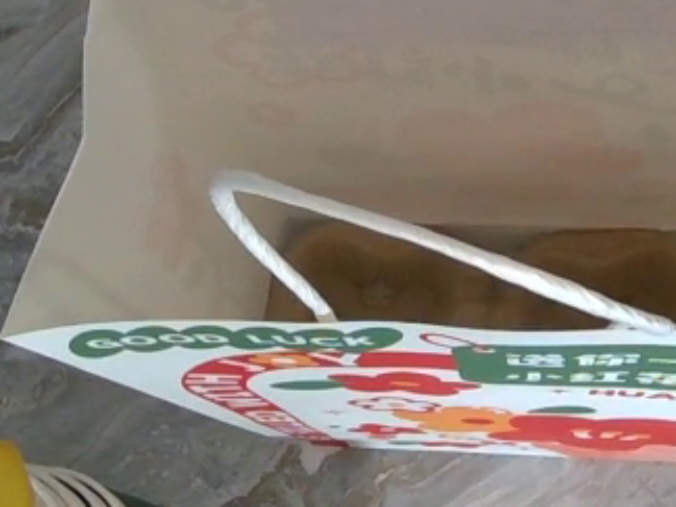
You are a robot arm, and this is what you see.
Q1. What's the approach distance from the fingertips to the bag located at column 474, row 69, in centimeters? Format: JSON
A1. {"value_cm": 20.0}

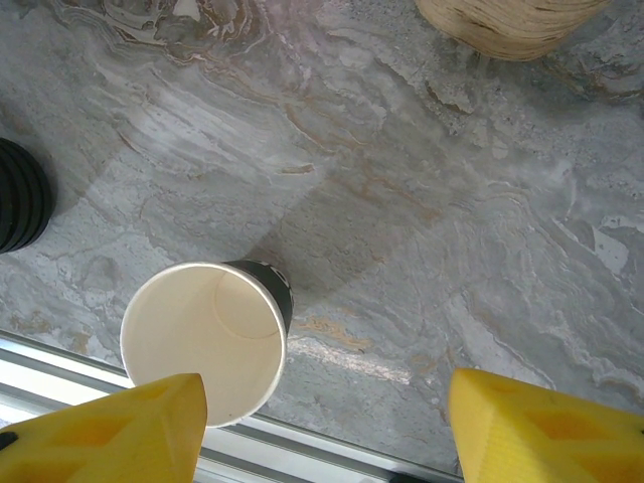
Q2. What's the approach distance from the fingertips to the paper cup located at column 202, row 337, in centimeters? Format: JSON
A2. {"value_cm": 15.0}

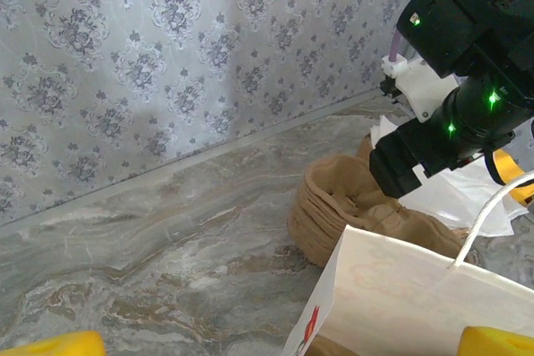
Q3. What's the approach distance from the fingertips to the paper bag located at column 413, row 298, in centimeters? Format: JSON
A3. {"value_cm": 14.6}

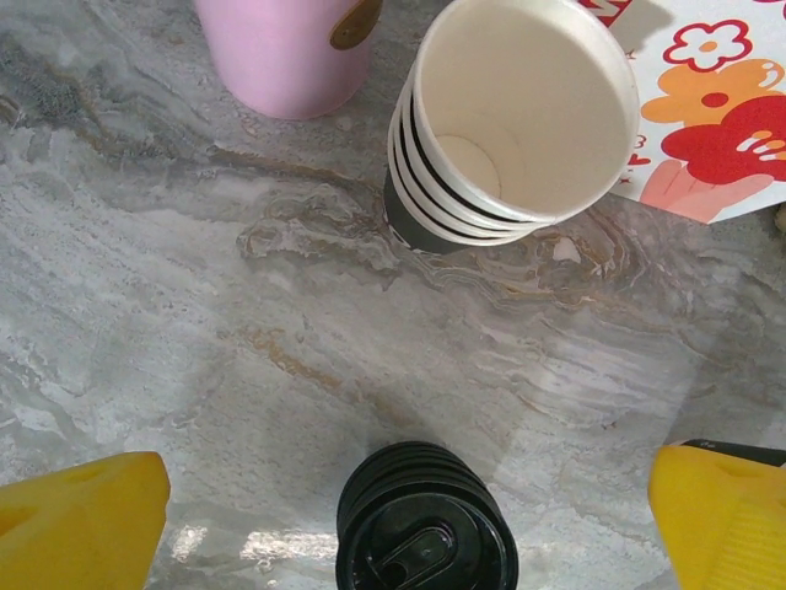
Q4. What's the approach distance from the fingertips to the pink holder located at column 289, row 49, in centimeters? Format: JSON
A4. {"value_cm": 20.5}

